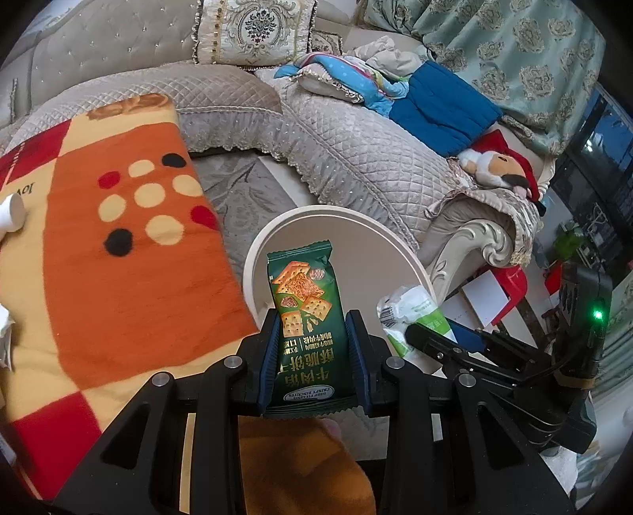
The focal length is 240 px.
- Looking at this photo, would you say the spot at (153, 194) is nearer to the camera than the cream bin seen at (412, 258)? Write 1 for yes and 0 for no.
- 1
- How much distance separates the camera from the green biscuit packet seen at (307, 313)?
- 11.2 cm
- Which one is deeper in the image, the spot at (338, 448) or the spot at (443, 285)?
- The spot at (443, 285)
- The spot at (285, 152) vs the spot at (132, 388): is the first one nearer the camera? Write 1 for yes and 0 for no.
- 0
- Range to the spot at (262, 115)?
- 93.5 cm
